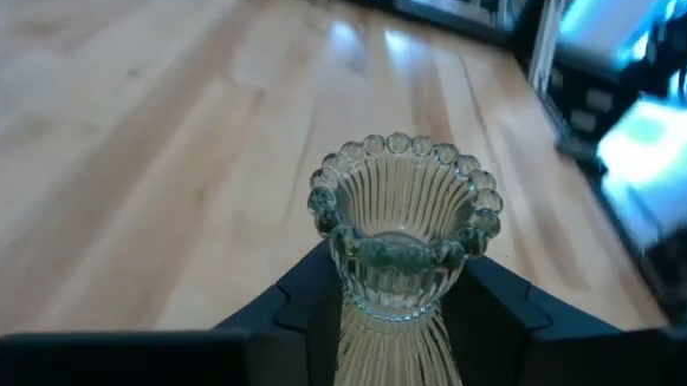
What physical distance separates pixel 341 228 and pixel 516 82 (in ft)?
1.82

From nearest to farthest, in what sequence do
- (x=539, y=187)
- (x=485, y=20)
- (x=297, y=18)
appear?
(x=539, y=187), (x=297, y=18), (x=485, y=20)

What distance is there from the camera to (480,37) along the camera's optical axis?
629 millimetres

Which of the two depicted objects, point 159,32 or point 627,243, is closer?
point 627,243

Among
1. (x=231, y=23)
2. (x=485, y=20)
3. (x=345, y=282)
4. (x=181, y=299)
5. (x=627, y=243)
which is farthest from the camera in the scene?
(x=485, y=20)

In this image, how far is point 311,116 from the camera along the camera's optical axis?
13.85 inches

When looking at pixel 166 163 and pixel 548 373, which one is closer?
pixel 548 373

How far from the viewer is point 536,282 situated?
0.27 meters

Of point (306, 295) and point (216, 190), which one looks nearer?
point (306, 295)

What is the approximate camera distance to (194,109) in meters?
0.32

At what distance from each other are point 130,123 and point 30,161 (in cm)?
6.7

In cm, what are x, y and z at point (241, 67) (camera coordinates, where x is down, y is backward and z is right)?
(-12.5, -38.3, -10.1)

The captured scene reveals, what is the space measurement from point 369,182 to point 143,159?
0.706ft

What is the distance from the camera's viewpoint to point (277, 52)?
16.73 inches

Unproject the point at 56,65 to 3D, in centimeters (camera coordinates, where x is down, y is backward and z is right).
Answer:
(-10.4, -31.5, -23.3)

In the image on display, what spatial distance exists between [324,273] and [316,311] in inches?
0.61

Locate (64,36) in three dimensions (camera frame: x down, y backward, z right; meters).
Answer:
(-0.141, -0.348, -0.251)

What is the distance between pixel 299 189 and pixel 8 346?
0.804ft

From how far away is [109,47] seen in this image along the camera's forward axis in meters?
0.35

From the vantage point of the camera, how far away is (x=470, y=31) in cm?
62.3

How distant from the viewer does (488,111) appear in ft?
1.48

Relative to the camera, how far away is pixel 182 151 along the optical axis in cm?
28.0

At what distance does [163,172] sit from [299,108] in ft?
0.46
